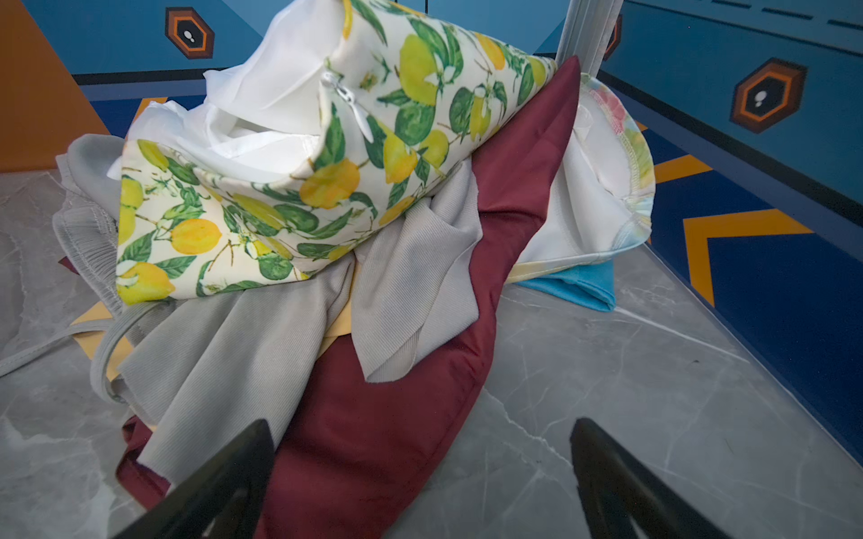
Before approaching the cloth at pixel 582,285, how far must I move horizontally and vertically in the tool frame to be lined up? Right by 11.8 cm, down by 2.5 cm
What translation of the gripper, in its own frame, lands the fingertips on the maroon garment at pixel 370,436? Left by 2.5 cm, down by 5.7 cm, forward by 3.8 cm
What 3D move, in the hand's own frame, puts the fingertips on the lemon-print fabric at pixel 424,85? Right by 0.3 cm, up by 9.2 cm, forward by 8.6 cm
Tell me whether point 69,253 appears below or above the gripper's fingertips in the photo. Above
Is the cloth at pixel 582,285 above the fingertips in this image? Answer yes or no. Yes
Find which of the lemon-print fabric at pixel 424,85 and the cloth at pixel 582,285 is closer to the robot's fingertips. The lemon-print fabric
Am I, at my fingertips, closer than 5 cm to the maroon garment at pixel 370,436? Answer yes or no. No
